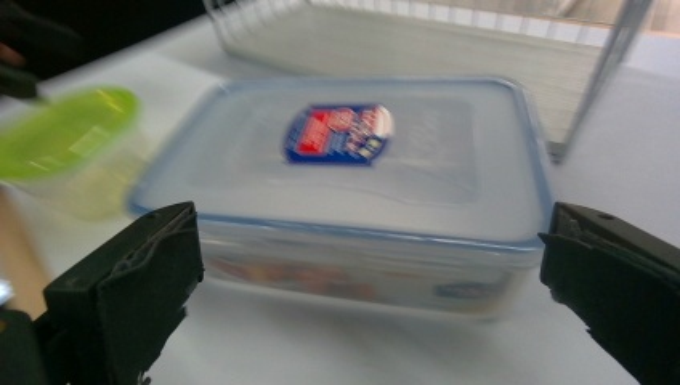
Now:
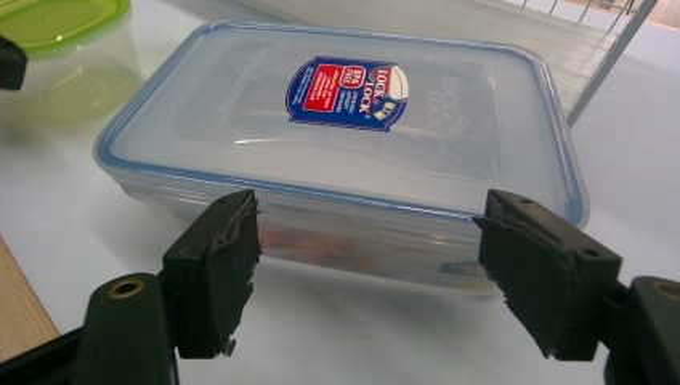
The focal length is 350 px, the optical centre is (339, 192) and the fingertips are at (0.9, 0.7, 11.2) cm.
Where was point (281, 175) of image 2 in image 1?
[278, 213]
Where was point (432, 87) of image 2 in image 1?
[414, 122]
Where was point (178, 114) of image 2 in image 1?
[192, 166]
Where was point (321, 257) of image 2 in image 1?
[323, 287]
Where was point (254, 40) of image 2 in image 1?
[258, 95]
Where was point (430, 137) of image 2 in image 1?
[412, 169]
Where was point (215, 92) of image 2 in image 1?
[224, 144]
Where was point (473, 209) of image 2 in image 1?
[452, 233]
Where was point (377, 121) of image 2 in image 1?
[362, 157]
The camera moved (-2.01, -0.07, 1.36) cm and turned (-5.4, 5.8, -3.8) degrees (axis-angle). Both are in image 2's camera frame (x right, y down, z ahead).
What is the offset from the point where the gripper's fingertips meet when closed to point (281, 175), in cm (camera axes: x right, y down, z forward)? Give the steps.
Match in image 1: (278, 213)
Lens distortion: small
Corrected for the turn = (278, 213) rotated by (5.4, -5.8, 3.8) degrees = (241, 175)
Parallax in x = 241 - 281 = -40 px
Pixels from centre = 241 - 339 = -98 px
Depth = (focal length · move right - pixels from centre · move ahead) / parallax = (350 · (-2.01) - (-98) · 1.36) / (-40) = (-703.5 - (-133.28)) / (-40) = -570.22 / (-40) = 14.3 cm
Right of the camera = (x - centre x) · depth / focal length = (281 - 339) · 14.3 / 350 = -2.4 cm
Down from the camera = (y - centre y) · depth / focal length = (175 - 192) · 14.3 / 350 = -0.7 cm
From the fingertips = (right, down, depth) - fingertips = (-2.4, -0.7, 14.3) - (0.9, 0.7, 11.2) = (-3.3, -1.4, 3.1) cm
Would closing now pinch that exact spot? no
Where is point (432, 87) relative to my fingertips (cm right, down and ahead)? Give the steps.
Match in image 1: (414, 122)
Lens distortion: small
Corrected for the turn = (414, 122) rotated by (5.4, -5.8, 3.8) degrees = (384, 92)
Parallax in x = 384 - 432 = -48 px
Pixels from centre = 384 - 339 = 45 px
Depth = (focal length · move right - pixels from centre · move ahead) / parallax = (350 · (-2.01) - 45 · 1.36) / (-48) = (-703.5 - 61.2) / (-48) = -764.7 / (-48) = 15.9 cm
Right of the camera = (x - centre x) · depth / focal length = (432 - 339) · 15.9 / 350 = 4.2 cm
Down from the camera = (y - centre y) · depth / focal length = (87 - 192) · 15.9 / 350 = -4.8 cm
From the fingertips = (right, down, depth) - fingertips = (4.2, -4.8, 15.9) - (0.9, 0.7, 11.2) = (3.3, -5.5, 4.7) cm
Would closing now pinch that exact spot? no
